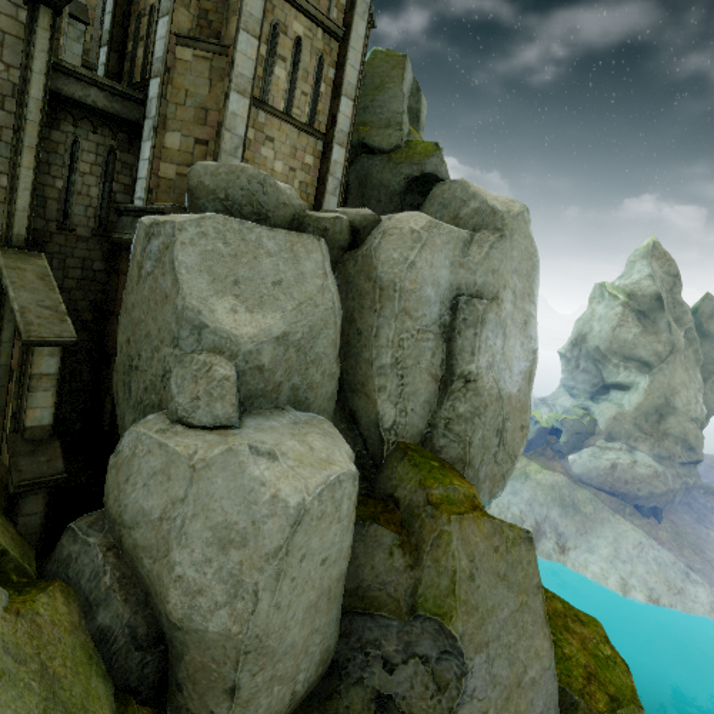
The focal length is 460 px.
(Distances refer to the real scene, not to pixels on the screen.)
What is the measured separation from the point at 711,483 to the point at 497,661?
6732 cm

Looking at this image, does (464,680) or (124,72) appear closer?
(464,680)

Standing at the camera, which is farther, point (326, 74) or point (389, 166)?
point (389, 166)

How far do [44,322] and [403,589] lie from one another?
974 centimetres

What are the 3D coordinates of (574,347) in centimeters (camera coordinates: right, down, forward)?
(2848, -139, 5854)

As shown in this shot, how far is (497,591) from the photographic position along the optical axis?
10.9 metres

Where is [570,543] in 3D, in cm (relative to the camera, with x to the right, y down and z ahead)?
(1983, 1703, 4305)

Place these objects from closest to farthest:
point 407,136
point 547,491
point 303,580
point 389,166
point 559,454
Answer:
point 303,580
point 389,166
point 407,136
point 547,491
point 559,454

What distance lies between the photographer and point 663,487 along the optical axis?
43.7m

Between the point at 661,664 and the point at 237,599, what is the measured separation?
129 ft

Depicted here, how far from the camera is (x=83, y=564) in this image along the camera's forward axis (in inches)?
351

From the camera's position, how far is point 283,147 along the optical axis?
14.5 meters

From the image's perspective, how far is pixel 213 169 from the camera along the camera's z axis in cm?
1144

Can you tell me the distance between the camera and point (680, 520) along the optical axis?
44673 mm

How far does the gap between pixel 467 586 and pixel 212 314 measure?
8177mm

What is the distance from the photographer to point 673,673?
3298 cm

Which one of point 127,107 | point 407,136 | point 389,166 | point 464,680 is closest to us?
point 464,680

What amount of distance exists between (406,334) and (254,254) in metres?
4.59

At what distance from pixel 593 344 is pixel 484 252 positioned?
159ft

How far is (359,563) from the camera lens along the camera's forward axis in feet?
35.6

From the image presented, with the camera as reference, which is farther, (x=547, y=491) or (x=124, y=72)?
(x=547, y=491)

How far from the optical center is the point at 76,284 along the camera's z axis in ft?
43.4

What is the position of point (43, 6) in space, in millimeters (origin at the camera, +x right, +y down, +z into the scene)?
(-7427, -8346, 10496)
